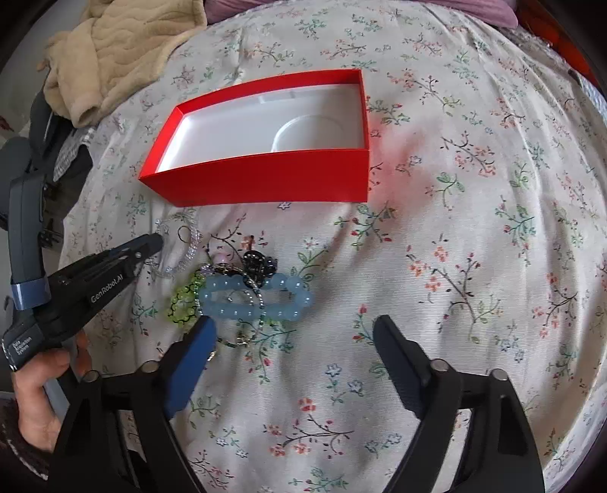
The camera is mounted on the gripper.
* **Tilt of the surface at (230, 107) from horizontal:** 30 deg
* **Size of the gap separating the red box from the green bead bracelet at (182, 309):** 5.8 cm
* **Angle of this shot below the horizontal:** 67 deg
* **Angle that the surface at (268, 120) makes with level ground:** 5 deg
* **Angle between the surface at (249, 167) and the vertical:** 1 deg
